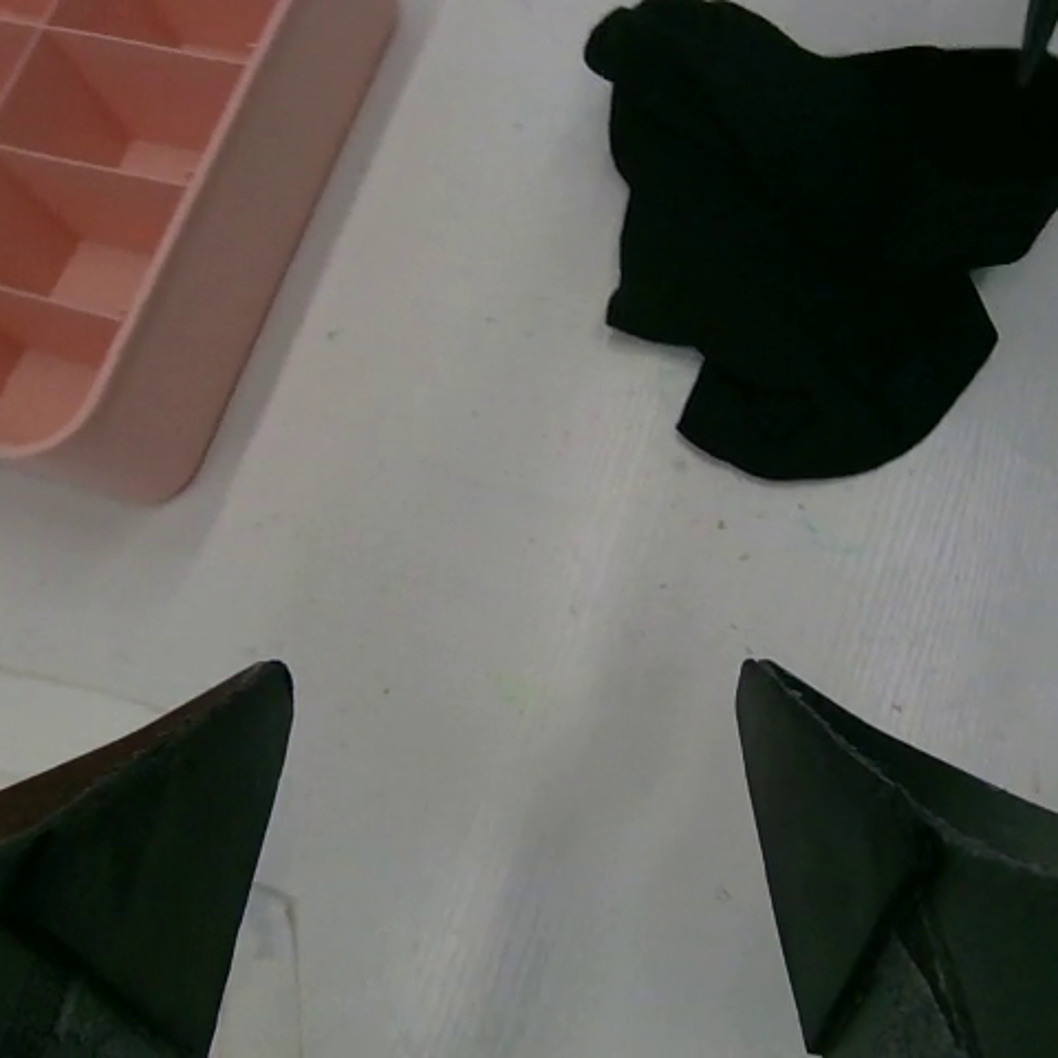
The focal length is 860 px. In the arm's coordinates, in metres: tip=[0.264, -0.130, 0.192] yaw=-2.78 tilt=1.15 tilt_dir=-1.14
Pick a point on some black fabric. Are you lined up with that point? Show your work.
Black fabric: at (818, 199)
Spot straight below the gripper: (607, 744)
Offset right in the picture ≈ 0.089 m
Offset up in the picture ≈ 0.201 m
Picture right, in the arm's axes = (cos(yaw), sin(yaw)) = (cos(-2.78), sin(-2.78)) = (-0.935, -0.354)
Picture up, in the arm's axes = (-sin(yaw), cos(yaw)) = (0.354, -0.935)
Move = offset right × picture right + offset up × picture up = 0.089 × (-0.935, -0.354) + 0.201 × (0.354, -0.935) = (-0.012, -0.219) m
Target = tip + move = (0.264, -0.130) + (-0.012, -0.219) = (0.252, -0.349) m
Length of the move = √((-0.012)² + (-0.219)²) = 0.219 m
Lined up (within 0.02 m)? 0.219 ≥ 0.02, so no
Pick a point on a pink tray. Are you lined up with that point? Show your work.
Pink tray: at (82, 177)
Spot straight below the gripper: (607, 744)
Offset right in the picture ≈ -0.203 m
Offset up in the picture ≈ 0.220 m
Picture right, in the arm's axes = (cos(yaw), sin(yaw)) = (cos(-2.78), sin(-2.78)) = (-0.935, -0.354)
Picture up, in the arm's axes = (-sin(yaw), cos(yaw)) = (0.354, -0.935)
Move = offset right × picture right + offset up × picture up = -0.203 × (-0.935, -0.354) + 0.220 × (0.354, -0.935) = (0.268, -0.134) m
Target = tip + move = (0.264, -0.130) + (0.268, -0.134) = (0.532, -0.264) m
Length of the move = √(0.268² + (-0.134)²) = 0.300 m
Lined up (within 0.02 m)? 0.300 ≥ 0.02, so no
